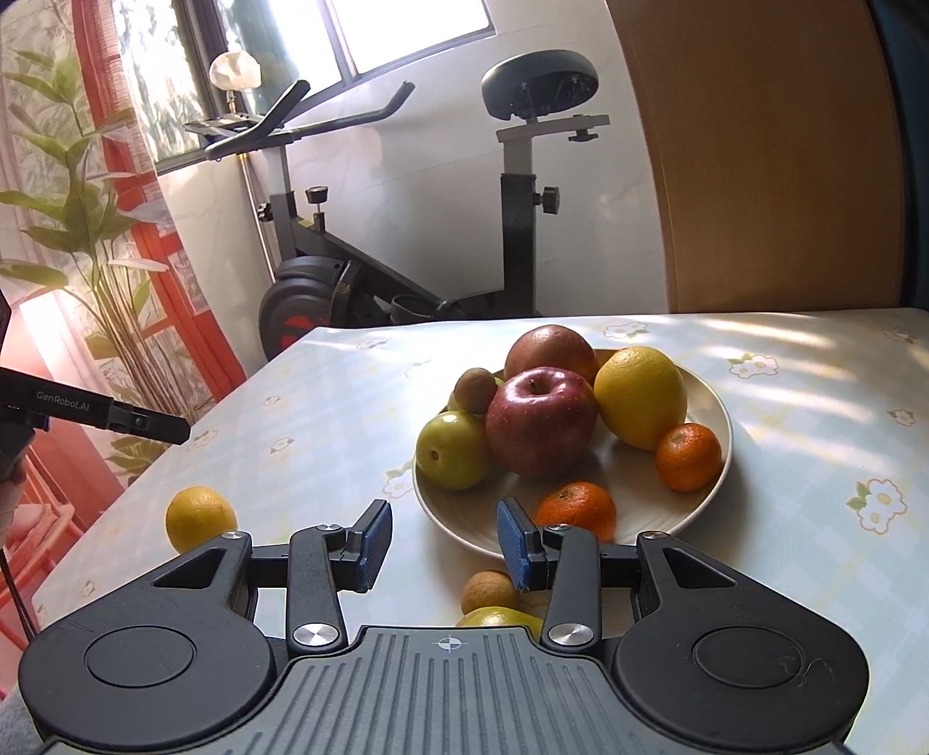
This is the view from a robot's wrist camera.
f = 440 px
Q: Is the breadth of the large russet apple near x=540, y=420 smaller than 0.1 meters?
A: yes
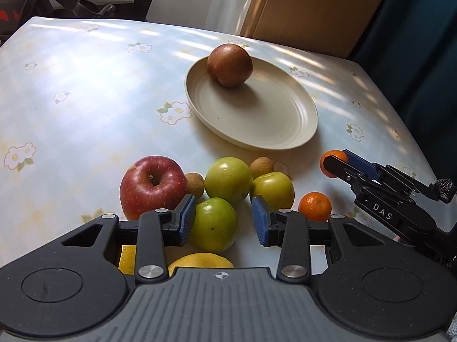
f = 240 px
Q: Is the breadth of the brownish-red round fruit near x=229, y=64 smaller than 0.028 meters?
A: no
